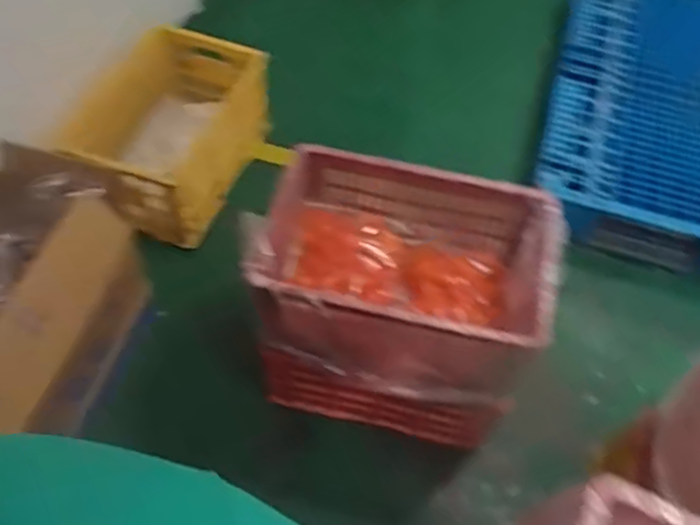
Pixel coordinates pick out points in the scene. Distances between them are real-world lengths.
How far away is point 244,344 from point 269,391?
13.1 centimetres

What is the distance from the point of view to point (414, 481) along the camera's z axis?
1.396 metres

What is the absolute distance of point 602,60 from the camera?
1.837 metres

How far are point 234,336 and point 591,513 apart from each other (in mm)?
865

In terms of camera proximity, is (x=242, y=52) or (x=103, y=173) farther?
(x=242, y=52)

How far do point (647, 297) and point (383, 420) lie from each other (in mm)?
786

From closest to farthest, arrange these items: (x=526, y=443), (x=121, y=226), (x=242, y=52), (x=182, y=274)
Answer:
(x=121, y=226) < (x=526, y=443) < (x=182, y=274) < (x=242, y=52)

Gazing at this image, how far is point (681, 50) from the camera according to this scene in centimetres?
187.8

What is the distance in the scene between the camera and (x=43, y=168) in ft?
3.624

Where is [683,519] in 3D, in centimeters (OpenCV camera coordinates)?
(30.8, 23.7, 61.2)

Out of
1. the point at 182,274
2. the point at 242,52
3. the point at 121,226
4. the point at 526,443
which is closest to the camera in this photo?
the point at 121,226

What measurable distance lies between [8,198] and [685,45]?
177.9cm

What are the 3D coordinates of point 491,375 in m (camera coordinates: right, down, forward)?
(0.236, 0.190, 1.107)

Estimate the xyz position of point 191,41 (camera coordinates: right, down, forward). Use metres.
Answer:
(-0.389, -0.541, 1.622)

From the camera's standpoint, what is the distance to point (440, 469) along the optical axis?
1.386 metres

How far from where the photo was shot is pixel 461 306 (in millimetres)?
1240

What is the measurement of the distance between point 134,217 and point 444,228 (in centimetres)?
70.9

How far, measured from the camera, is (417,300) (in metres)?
1.265

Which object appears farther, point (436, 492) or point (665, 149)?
point (665, 149)

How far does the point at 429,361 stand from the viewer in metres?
1.099

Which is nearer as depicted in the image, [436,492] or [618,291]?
[436,492]

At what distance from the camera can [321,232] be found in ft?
4.126

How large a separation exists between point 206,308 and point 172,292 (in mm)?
85
